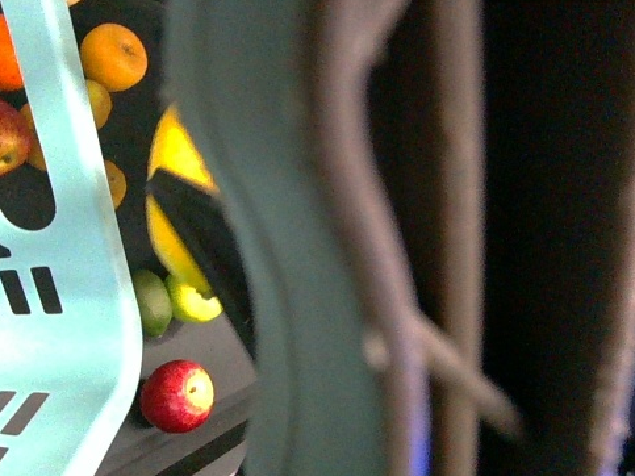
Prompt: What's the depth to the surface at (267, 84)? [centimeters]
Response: Maybe 6.4 centimeters.

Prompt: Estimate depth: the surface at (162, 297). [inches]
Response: Somewhere near 23.7 inches.

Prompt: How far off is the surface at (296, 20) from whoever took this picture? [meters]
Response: Estimated at 0.061 meters.

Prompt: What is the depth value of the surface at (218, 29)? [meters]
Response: Roughly 0.065 meters from the viewpoint.

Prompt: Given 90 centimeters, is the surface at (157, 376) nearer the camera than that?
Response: yes

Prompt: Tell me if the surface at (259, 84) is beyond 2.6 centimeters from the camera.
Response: yes

